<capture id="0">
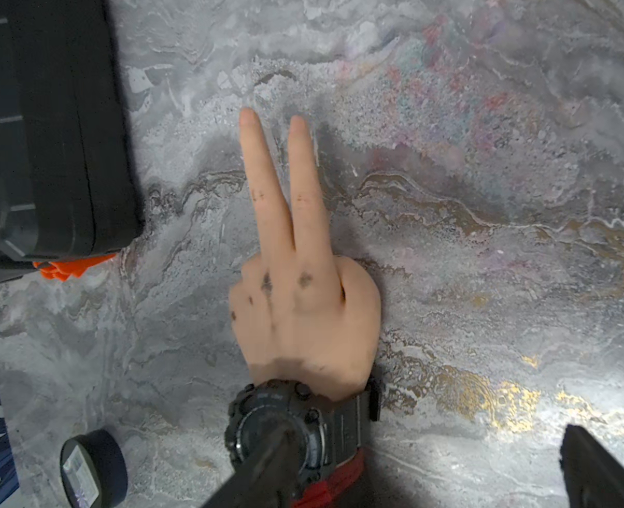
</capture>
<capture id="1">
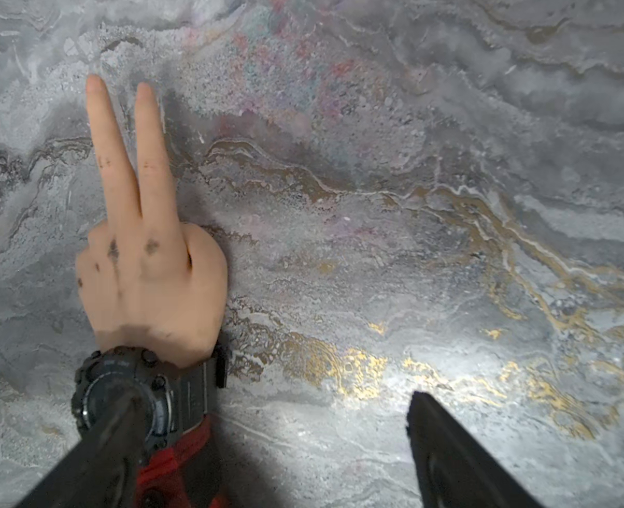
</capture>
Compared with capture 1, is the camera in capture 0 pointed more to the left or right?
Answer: left
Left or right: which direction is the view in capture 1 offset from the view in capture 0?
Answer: right
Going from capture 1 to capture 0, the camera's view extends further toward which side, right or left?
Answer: left
